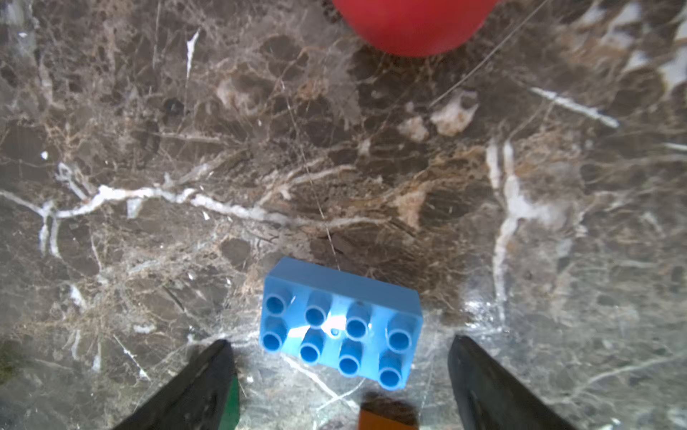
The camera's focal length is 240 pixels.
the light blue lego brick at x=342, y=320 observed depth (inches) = 3.7
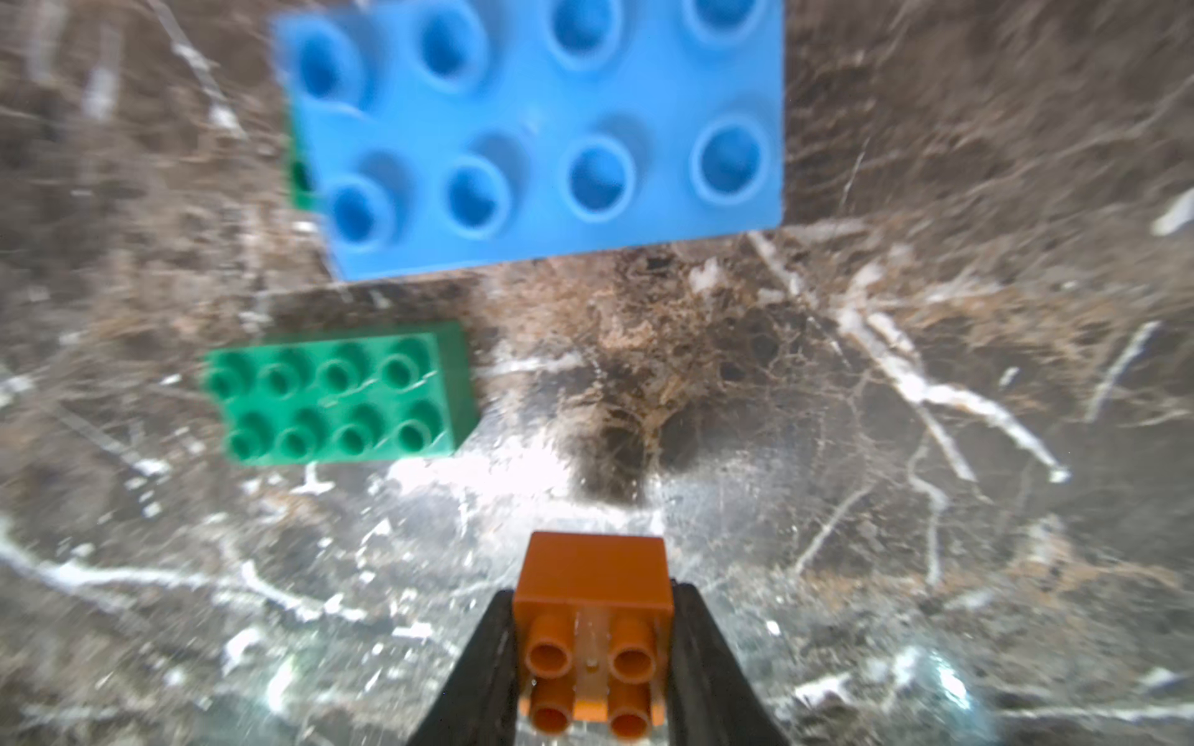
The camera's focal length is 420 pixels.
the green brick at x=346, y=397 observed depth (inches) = 4.4
